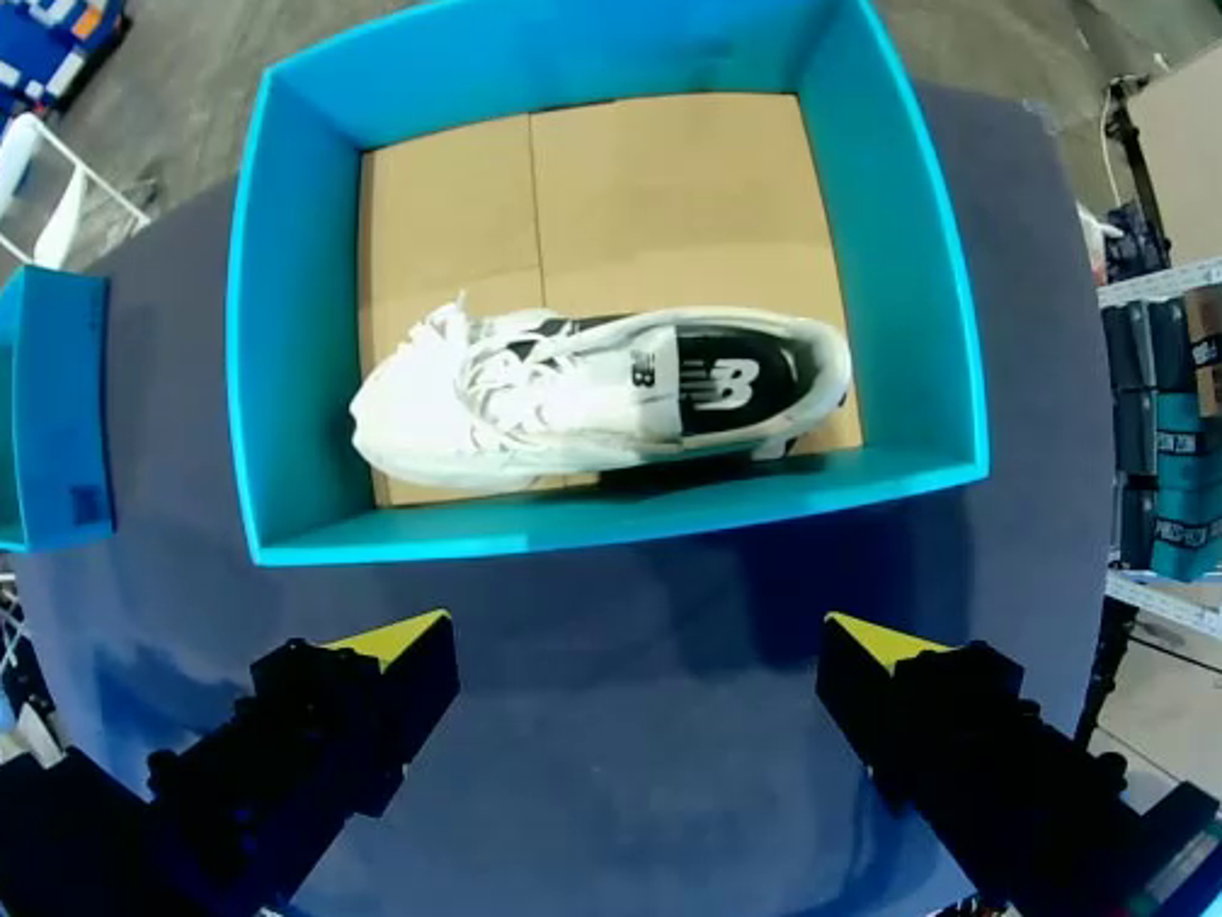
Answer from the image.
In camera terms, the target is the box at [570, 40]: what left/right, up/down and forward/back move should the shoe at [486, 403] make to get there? right: 1.4in, up: 9.3in, back: 0.0in
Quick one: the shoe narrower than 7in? yes
